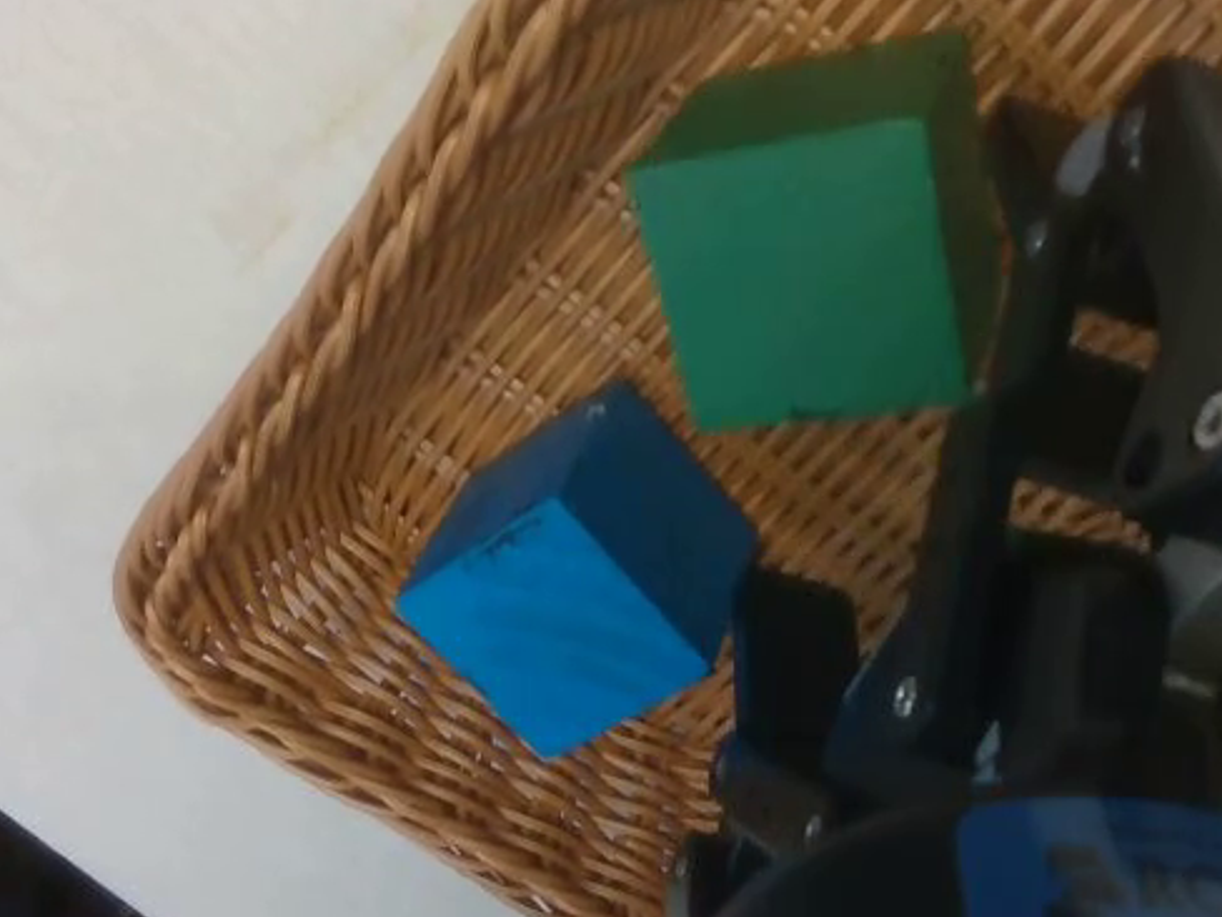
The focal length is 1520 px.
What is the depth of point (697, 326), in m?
0.259
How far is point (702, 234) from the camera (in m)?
0.248
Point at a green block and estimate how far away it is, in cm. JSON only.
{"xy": [815, 204], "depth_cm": 23.8}
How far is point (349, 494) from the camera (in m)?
0.363
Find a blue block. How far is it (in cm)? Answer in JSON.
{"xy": [574, 580], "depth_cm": 29.7}
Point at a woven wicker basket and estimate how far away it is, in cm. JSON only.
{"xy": [479, 294], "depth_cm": 31.8}
